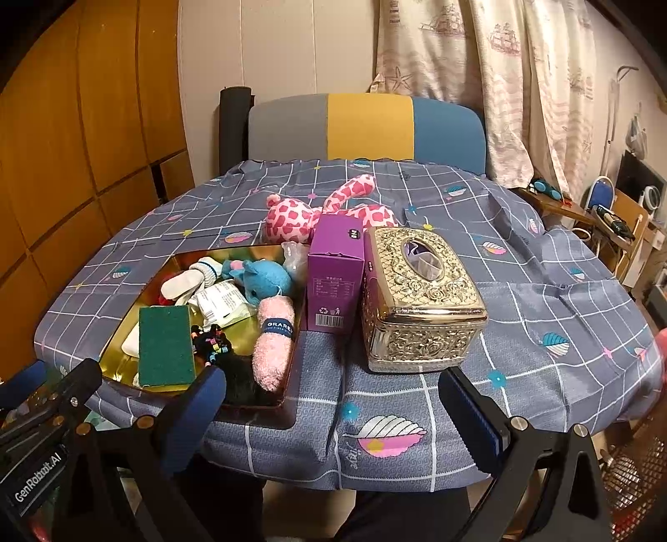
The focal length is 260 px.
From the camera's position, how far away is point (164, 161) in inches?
39.79

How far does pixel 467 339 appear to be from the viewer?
23.1 cm

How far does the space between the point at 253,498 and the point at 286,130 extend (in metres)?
1.230

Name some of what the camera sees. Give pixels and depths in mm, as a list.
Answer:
- gold embossed tissue box (421, 300): 218 mm

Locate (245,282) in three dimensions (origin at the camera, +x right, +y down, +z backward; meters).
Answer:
(-0.118, -0.013, -0.339)

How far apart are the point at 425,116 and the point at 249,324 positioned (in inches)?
43.56

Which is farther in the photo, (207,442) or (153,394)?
(207,442)

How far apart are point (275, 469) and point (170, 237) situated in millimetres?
610

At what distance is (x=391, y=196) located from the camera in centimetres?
75.2

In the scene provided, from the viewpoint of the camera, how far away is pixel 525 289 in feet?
1.204

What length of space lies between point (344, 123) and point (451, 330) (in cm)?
103.2

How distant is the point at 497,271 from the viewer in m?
0.437

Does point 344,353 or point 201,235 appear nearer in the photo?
point 344,353

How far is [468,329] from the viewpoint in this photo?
0.223 m

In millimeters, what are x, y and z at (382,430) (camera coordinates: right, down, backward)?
(51, 138, -223)

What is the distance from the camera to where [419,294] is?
0.224 metres

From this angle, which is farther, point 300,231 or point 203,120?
point 203,120

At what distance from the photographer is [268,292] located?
1.077 feet
